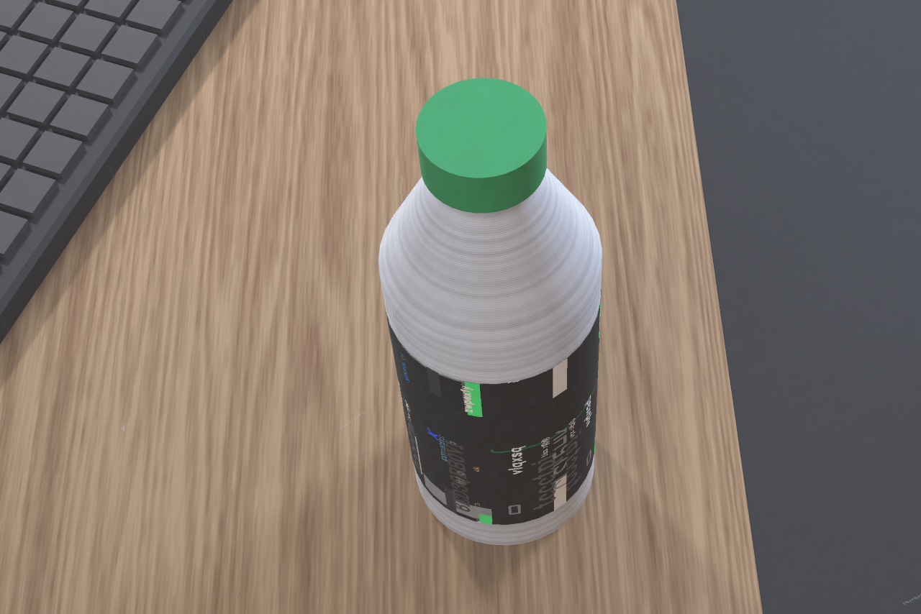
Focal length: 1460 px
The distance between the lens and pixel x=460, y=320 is thirty-six centimetres.
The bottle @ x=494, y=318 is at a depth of thirty-six centimetres.
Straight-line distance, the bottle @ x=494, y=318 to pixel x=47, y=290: twenty-three centimetres.
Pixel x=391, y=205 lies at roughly fifty-three centimetres from the camera.
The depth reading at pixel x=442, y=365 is thirty-seven centimetres.
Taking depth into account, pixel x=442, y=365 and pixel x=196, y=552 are thirteen centimetres apart.
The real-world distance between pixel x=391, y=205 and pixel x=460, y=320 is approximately eighteen centimetres.
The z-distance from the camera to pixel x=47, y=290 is fifty-two centimetres.
